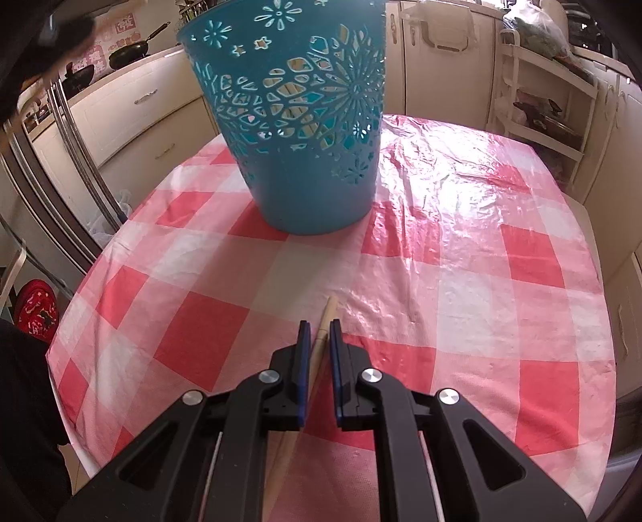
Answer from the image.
Operator: distance from camera to point (x=340, y=271)? Answer in inches. Round it.
Robot: Its depth is about 6 inches.
Operator: which is deeper point (x=345, y=137) or point (x=147, y=253)
Robot: The more distant is point (x=147, y=253).
Operator: the camera and point (x=222, y=127) less than 3 inches apart?
Robot: No.
Operator: Find the depth of point (x=295, y=276). Answer in inches. Round it.
Robot: I'd estimate 6 inches.
Operator: distance camera point (x=256, y=217)
Answer in inches. Round it.
Robot: Maybe 8 inches.
Operator: Between point (x=345, y=137) and point (x=147, y=253), how far is it? Answer in inches. Round it.
Robot: Somewhere around 8 inches.
